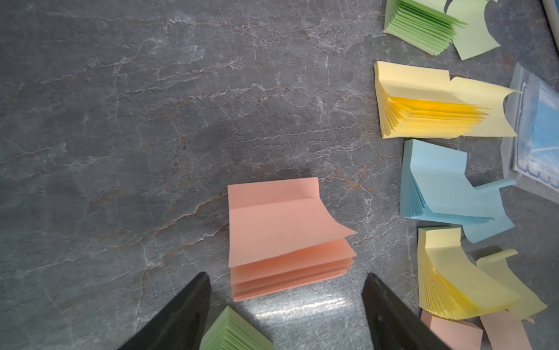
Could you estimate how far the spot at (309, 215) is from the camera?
14.7 cm
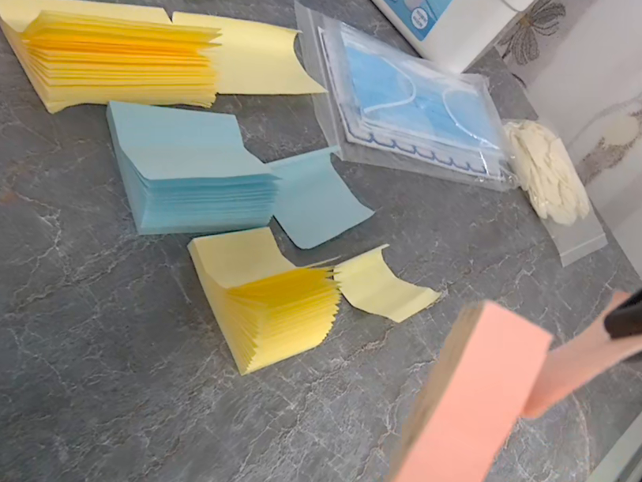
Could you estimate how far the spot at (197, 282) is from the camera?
30.0 cm
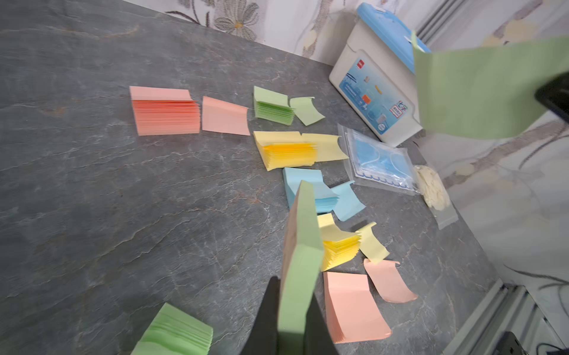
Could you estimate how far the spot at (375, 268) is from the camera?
33.4 cm
